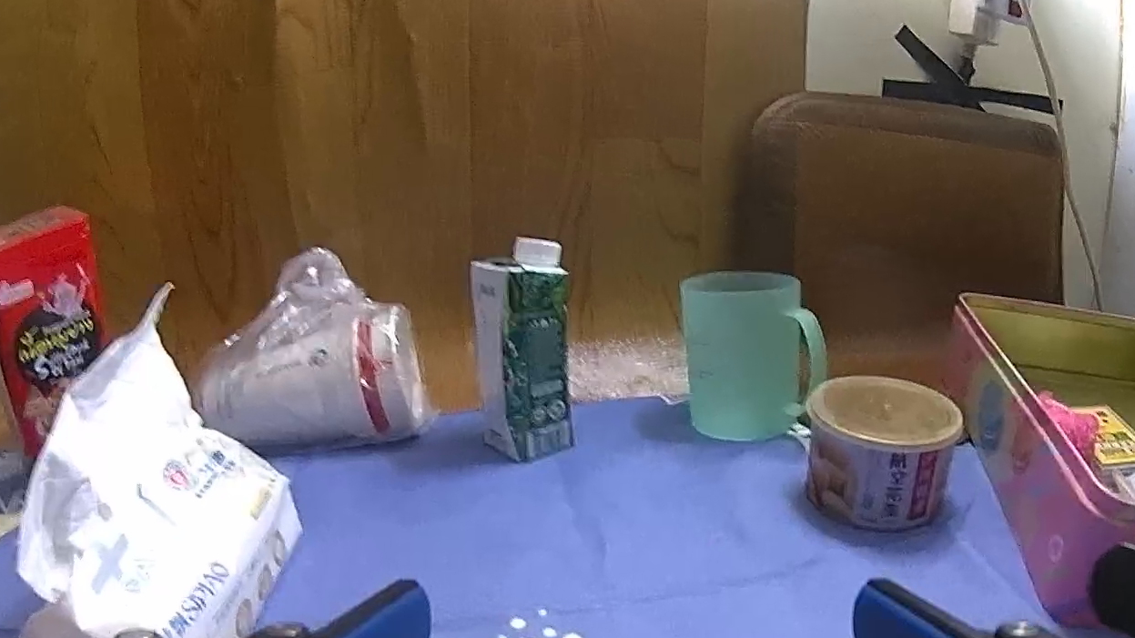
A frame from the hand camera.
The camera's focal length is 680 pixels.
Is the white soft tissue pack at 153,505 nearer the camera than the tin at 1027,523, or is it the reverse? white soft tissue pack
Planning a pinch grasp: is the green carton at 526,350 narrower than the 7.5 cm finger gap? yep
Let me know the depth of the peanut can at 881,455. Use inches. 12.5
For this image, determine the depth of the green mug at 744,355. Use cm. 41.1
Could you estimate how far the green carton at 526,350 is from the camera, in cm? 38.6
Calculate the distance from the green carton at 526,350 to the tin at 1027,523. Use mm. 294
